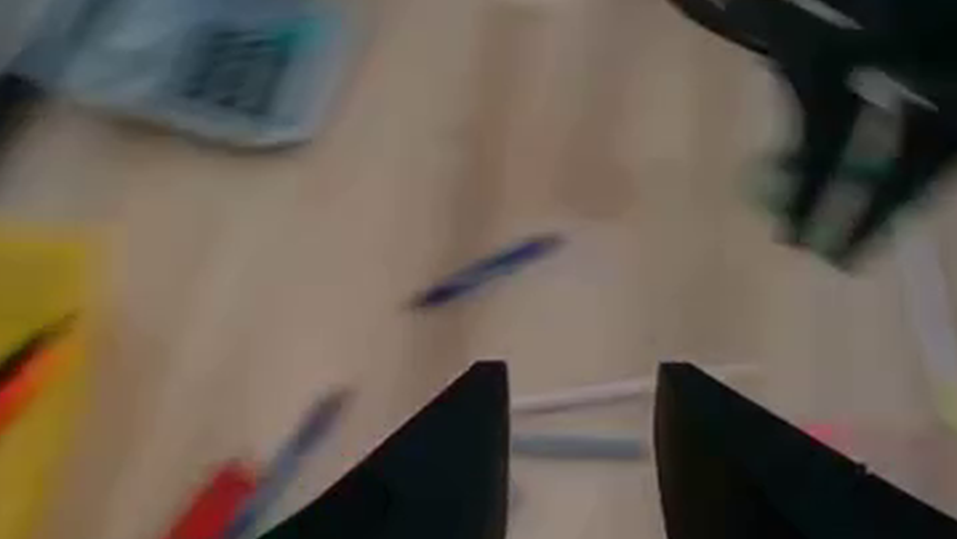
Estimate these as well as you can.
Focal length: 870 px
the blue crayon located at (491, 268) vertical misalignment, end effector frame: 107 mm down.
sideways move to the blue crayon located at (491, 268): 25 mm left.
